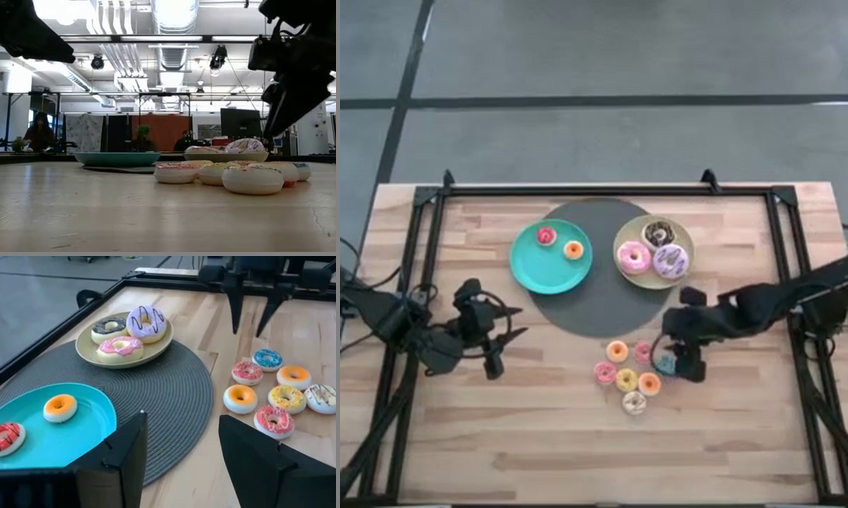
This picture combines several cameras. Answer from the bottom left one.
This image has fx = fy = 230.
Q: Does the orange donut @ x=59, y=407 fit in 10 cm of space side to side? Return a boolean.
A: true
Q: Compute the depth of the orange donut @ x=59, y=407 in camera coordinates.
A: The camera is 34.2 cm from the orange donut @ x=59, y=407.
